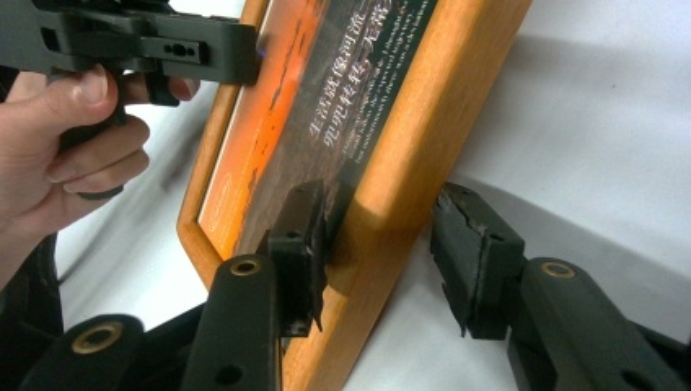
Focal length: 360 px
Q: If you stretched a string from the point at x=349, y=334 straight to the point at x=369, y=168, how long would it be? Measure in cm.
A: roughly 5.3 cm
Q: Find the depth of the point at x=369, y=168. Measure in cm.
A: roughly 9.0 cm
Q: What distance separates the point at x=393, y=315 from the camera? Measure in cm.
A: roughly 12.1 cm
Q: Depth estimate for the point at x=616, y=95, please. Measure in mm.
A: roughly 103 mm
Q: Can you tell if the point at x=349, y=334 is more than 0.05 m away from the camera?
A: yes
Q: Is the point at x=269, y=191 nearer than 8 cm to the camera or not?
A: no
